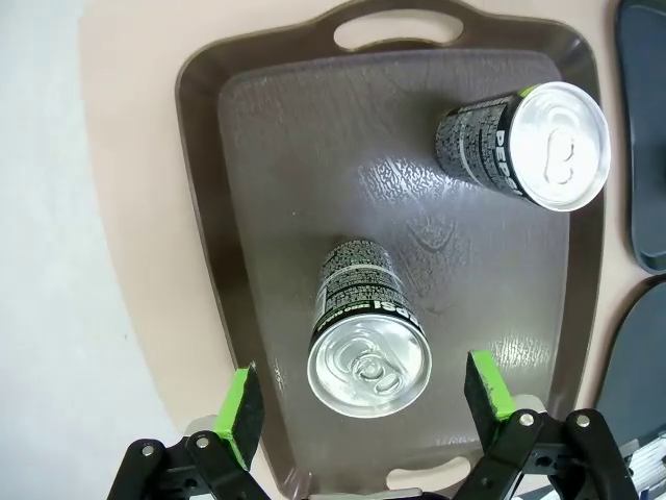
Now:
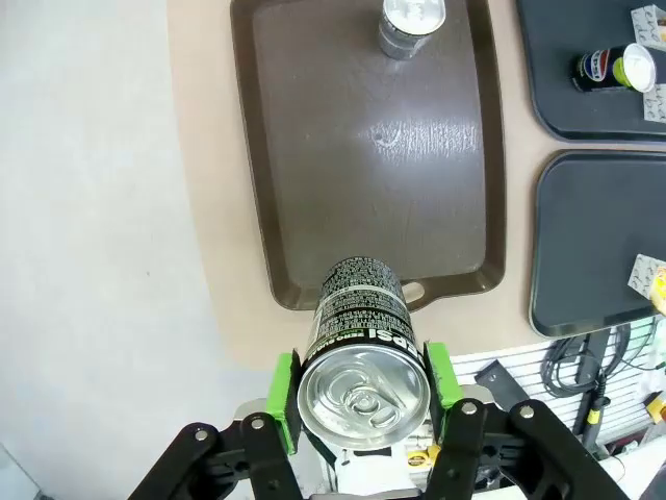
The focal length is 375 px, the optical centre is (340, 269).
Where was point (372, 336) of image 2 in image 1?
moved
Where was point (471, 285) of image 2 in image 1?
hidden
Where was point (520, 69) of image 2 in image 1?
[618, 182]
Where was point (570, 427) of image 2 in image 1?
hidden
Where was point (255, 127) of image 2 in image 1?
[236, 298]
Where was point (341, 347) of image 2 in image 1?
moved
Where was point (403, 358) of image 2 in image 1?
moved
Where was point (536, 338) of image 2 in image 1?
hidden
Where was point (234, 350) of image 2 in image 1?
out of view
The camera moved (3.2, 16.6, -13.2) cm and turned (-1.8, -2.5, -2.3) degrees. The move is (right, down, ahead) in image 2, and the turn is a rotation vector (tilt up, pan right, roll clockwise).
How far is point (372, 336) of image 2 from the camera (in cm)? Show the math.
Same point in image 1: it moved, so can't triangulate
Estimated depth ≈ 12.6 cm
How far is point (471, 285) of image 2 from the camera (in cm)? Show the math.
Same point in image 1: hidden, so can't triangulate
Estimated depth ≈ 45.5 cm
